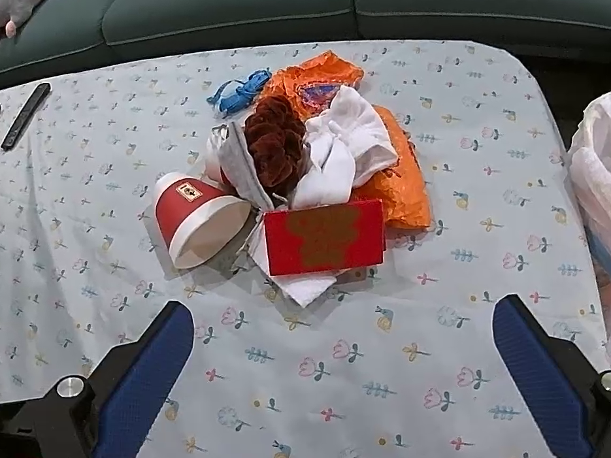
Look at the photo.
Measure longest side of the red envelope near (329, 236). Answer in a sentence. I'd guess 4 inches.
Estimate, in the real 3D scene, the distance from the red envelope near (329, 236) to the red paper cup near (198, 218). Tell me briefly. Just about 5 inches.
